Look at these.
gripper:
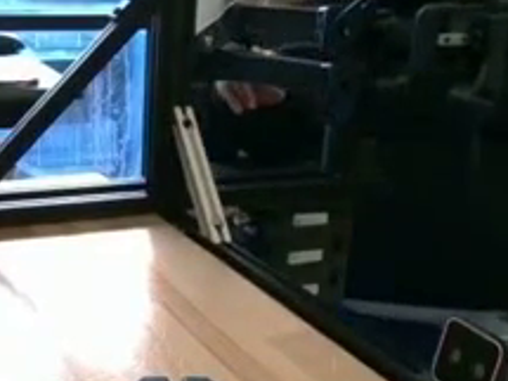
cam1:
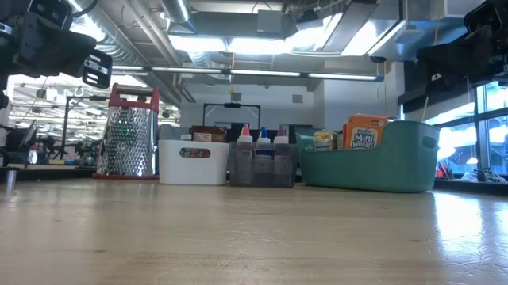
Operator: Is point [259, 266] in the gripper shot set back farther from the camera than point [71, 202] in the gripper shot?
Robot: nope
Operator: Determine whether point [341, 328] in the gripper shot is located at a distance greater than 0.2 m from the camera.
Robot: yep
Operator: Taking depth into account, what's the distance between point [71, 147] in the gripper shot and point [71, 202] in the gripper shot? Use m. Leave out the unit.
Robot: 0.081
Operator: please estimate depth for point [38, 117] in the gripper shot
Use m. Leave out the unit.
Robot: 0.754
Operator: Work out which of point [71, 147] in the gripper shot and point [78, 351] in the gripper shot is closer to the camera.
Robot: point [78, 351] in the gripper shot
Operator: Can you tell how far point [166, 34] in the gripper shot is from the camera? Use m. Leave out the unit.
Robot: 0.776
